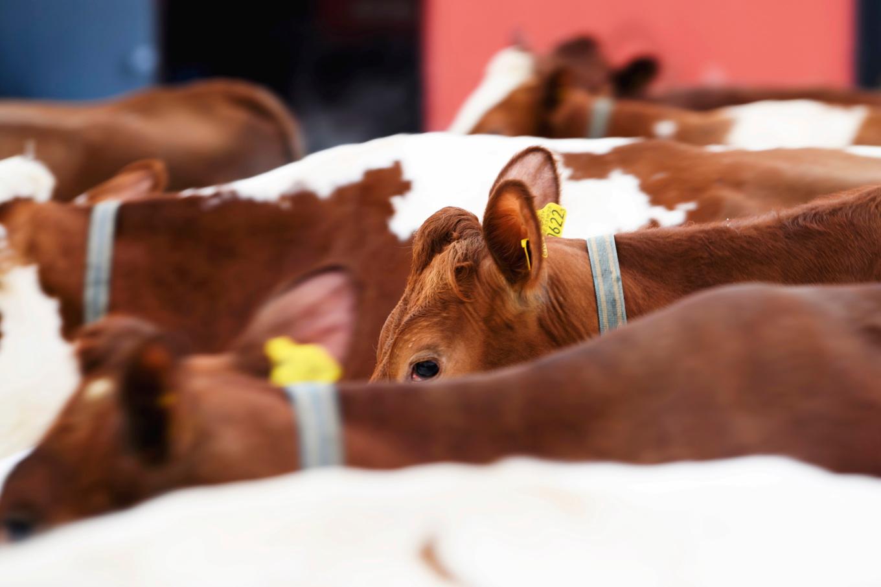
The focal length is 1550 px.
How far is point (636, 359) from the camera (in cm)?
127.9
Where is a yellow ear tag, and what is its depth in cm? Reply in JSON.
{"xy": [300, 362], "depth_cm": 128.0}
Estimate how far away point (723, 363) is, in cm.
127.2
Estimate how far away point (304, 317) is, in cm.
137.4
